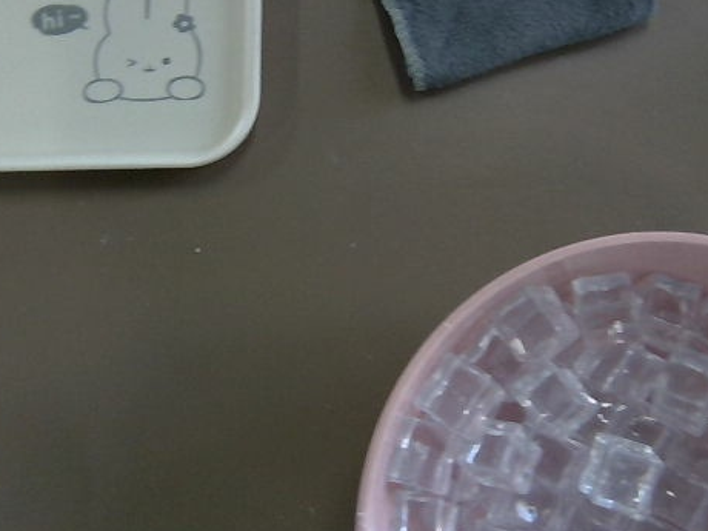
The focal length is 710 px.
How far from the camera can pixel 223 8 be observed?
1.155 ft

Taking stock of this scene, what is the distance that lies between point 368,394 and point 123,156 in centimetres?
16.4

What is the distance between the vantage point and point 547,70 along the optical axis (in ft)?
1.124

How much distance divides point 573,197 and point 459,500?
151 millimetres

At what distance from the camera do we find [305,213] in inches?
13.54

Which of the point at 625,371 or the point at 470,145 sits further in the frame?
the point at 470,145

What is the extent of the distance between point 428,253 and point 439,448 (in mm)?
101

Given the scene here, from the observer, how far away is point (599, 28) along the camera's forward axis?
331 millimetres

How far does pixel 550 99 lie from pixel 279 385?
0.190m

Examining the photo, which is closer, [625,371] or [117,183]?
[625,371]

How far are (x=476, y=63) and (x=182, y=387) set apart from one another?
0.207 metres

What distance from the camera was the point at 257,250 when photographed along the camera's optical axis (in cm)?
34.4

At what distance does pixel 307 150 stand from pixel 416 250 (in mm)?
72

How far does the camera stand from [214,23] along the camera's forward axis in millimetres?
352

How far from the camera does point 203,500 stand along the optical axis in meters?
0.337

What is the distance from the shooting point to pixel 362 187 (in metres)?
0.343

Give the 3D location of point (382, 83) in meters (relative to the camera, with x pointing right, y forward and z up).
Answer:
(0.014, 0.346, 0.089)

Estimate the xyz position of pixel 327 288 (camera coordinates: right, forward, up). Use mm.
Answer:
(-13, 341, -11)

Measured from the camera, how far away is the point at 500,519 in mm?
281

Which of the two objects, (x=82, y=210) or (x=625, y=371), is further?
(x=82, y=210)

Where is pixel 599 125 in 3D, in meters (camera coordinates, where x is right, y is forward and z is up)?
(0.119, 0.339, 0.068)
